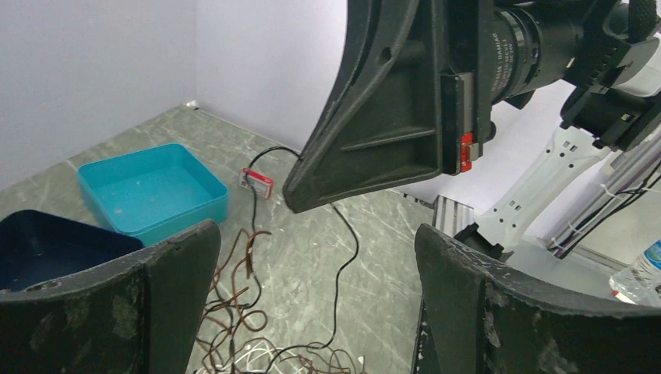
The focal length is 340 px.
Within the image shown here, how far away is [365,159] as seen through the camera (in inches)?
6.55

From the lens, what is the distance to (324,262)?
23.49 inches

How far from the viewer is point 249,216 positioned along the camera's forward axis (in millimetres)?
634

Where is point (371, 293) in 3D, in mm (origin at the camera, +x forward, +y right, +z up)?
(568, 71, -176)

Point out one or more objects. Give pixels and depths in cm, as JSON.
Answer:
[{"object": "teal tray", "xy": [152, 191], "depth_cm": 61.8}, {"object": "small red tag", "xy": [257, 181], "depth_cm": 67.2}]

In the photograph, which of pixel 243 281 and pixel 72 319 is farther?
pixel 243 281

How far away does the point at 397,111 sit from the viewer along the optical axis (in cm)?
16.7

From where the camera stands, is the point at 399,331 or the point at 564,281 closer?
the point at 399,331

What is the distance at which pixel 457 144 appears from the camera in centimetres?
16.4

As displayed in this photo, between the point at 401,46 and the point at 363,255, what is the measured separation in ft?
1.712

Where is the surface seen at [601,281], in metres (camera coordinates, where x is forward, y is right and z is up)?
(0.755, 0.617, -0.210)

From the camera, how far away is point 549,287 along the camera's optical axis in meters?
0.080

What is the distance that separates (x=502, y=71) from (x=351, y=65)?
0.080m

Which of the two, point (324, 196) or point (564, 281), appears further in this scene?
point (564, 281)

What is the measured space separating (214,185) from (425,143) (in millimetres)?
519

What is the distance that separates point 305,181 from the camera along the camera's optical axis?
155 mm

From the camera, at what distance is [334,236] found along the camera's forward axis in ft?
2.137

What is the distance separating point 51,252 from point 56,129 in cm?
24.1
